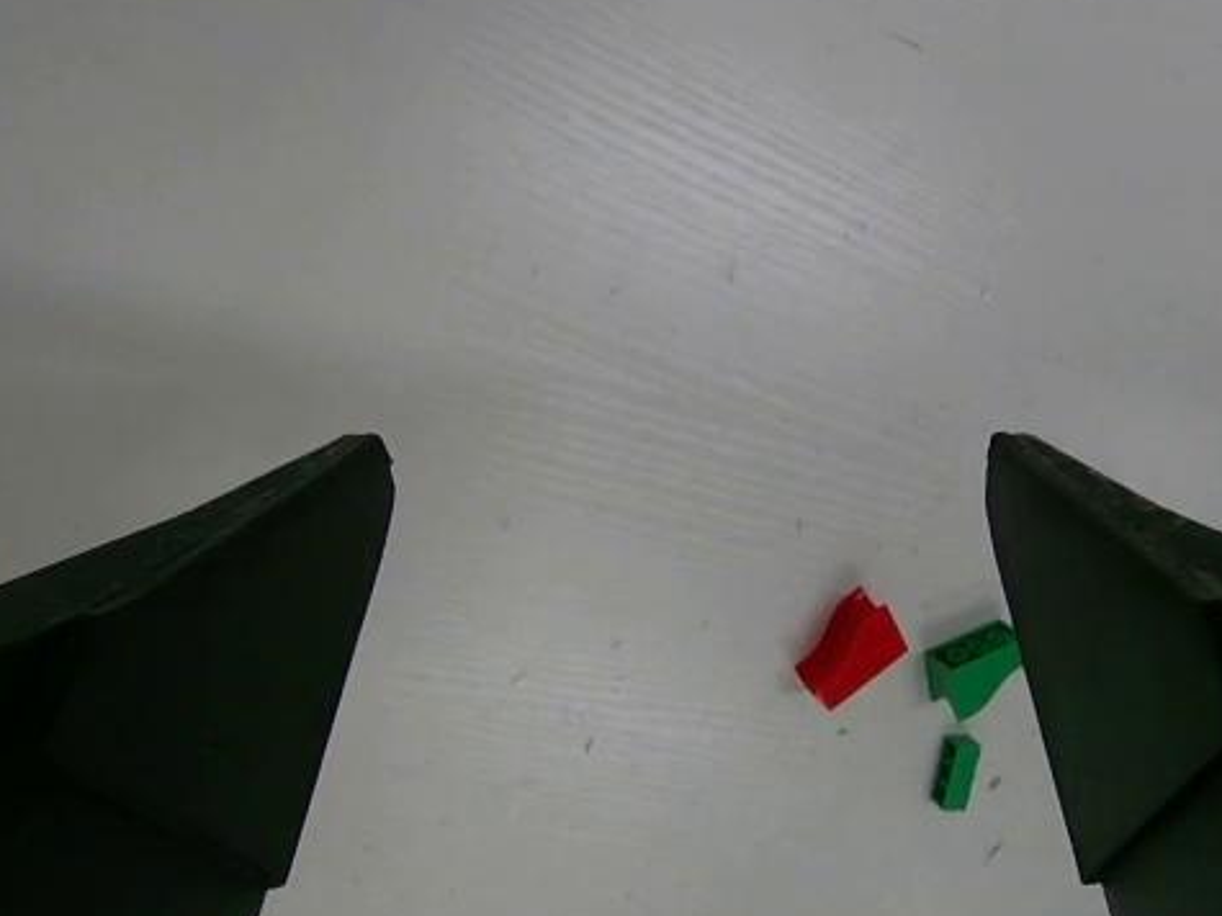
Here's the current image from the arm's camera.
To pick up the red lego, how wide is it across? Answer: Around 21 millimetres.
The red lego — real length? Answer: Around 33 millimetres.
